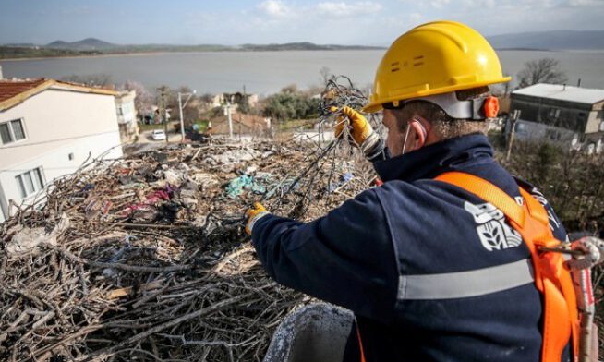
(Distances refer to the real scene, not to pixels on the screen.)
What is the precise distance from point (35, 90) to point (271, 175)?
12.2 metres

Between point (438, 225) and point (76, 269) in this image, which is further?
point (76, 269)

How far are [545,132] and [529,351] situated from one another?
30.8m

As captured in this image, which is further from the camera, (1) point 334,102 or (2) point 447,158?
(1) point 334,102

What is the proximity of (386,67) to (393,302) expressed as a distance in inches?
48.4

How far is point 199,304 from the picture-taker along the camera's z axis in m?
2.82

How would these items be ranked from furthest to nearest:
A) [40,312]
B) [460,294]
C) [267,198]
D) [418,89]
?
[267,198], [40,312], [418,89], [460,294]

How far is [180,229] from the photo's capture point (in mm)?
3825

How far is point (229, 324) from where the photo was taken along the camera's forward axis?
2693mm

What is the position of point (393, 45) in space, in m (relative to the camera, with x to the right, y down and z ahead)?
(0.50, -0.73, 1.85)

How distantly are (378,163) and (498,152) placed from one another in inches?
997

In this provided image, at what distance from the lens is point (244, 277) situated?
3.02 metres

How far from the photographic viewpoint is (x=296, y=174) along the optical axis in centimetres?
504

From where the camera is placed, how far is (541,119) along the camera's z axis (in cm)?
2849

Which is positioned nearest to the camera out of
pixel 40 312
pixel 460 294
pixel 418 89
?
pixel 460 294

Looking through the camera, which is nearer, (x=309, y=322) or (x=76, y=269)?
(x=309, y=322)

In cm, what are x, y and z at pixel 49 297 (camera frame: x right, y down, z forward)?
(-203, 94, 269)

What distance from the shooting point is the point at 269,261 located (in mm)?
1606

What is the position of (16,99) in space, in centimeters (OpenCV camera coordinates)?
(-976, -279, 1132)

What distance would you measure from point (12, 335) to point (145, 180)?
264 centimetres

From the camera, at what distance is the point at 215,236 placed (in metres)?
3.49

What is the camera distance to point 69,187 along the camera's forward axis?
4.49m

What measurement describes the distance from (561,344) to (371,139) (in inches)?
77.6
